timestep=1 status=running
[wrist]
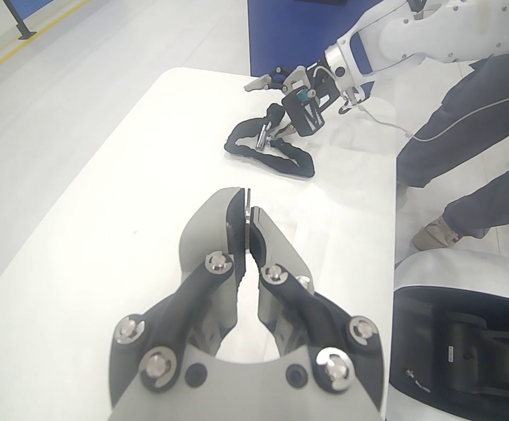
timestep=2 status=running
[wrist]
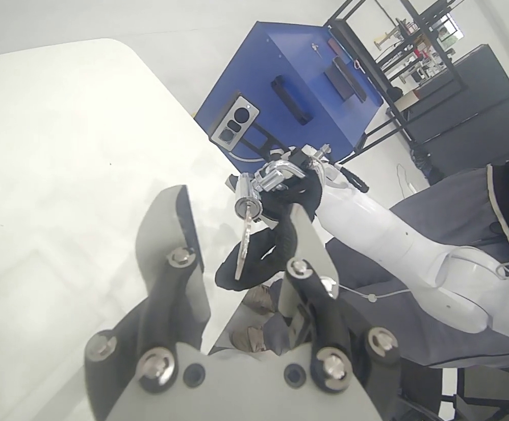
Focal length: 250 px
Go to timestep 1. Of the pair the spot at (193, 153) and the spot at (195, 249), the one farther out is the spot at (193, 153).
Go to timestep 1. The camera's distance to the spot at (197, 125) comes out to 537 mm.
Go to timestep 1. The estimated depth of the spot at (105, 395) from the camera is 292 mm.
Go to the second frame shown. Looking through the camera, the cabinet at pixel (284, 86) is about 631 mm away.
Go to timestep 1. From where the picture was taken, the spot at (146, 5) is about 2419 mm away.
